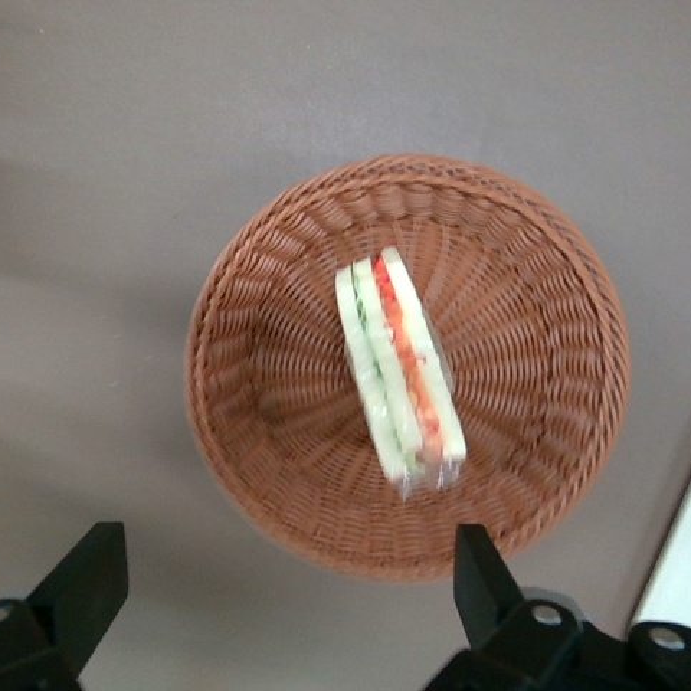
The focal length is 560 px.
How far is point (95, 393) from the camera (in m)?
0.440
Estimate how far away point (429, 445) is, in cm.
30.1
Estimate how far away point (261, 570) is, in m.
0.468
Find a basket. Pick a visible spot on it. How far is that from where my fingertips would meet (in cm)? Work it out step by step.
Where the fingertips would meet: at (295, 531), depth ≈ 16.3 cm
Basket: at (516, 291), depth ≈ 39.5 cm
Forward = object depth − fingertip depth = 39.5 − 16.3 = 23.2 cm
Right of the fingertips ≈ 13.9 cm
Down from the fingertips ≈ -9.6 cm
Straight-line distance = √(forward² + right² + down²) = √(23.2² + 13.9² + (-9.6)²) = 28.7 cm
